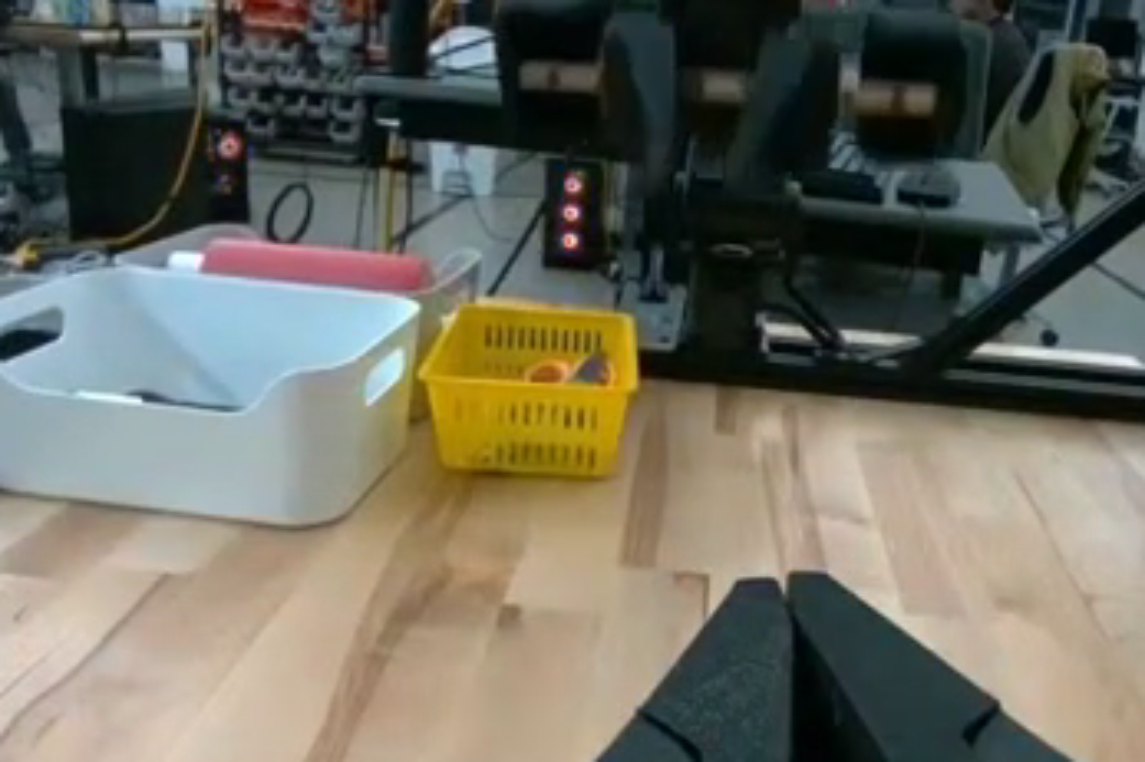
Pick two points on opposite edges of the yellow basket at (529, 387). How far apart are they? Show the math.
Physical span ≈ 11.0 cm
Opposite edges: (419, 382), (630, 395)
Apparent span = √((630 − 419)² + (395 − 382)²) = 211 px
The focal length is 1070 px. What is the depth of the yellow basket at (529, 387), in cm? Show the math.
Distance from the camera = focal length × physical span ÷ apparent span = 1070 × 11.0 ÷ 211 = 55.8 cm
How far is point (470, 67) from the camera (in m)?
1.276
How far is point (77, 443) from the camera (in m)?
0.495
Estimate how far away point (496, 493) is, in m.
0.559
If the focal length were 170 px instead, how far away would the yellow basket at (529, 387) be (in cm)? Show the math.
Distance from the camera = focal length × physical span ÷ apparent span = 170 × 11.0 ÷ 211 = 8.9 cm
